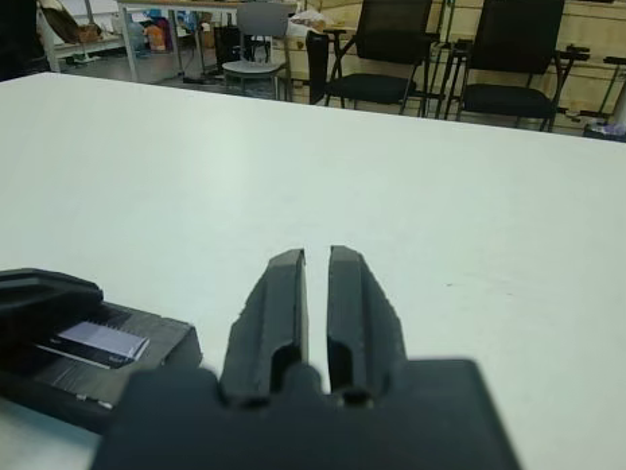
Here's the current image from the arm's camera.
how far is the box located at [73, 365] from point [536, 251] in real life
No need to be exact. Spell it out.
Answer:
Thirty-two centimetres.
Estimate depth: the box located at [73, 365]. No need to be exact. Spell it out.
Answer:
Seventeen centimetres.
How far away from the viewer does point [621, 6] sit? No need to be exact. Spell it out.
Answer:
Two hundred sixteen centimetres.
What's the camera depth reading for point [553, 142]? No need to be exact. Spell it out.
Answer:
Fifty-four centimetres.
